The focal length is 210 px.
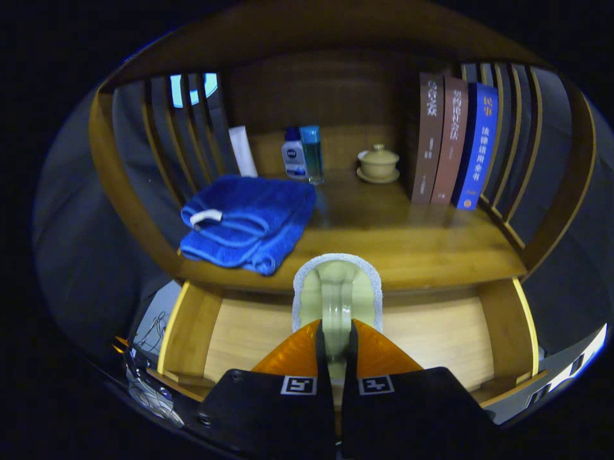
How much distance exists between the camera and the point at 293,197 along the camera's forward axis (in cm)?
30.1

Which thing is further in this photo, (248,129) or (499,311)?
(248,129)

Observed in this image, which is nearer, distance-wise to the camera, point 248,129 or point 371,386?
point 371,386

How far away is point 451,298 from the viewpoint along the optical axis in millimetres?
274

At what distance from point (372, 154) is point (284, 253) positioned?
0.272 metres

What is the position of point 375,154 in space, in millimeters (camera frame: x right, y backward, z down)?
(125, -361, -169)

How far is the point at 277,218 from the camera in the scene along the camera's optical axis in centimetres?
26.4

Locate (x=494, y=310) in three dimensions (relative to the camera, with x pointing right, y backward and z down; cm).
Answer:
(28.4, -20.0, 14.2)

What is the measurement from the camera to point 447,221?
0.272 m

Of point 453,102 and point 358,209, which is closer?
point 453,102

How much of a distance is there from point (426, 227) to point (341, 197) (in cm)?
16.4

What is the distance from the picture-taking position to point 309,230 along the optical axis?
1.017 feet

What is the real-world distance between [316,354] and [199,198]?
11.68 inches

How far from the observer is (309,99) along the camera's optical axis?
0.363 meters

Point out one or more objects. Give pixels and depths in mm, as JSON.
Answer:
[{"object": "pale green handled scrubber", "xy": [338, 291], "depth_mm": 131}, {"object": "open drawer", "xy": [436, 333], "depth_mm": 236}, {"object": "folded blue towel", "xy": [247, 220], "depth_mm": 264}, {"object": "countertop", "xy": [410, 246], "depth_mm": 248}, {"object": "lidded cup", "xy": [378, 163], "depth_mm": 349}]

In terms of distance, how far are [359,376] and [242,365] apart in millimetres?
295

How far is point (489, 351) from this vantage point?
17.3cm

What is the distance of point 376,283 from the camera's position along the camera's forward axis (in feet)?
0.490
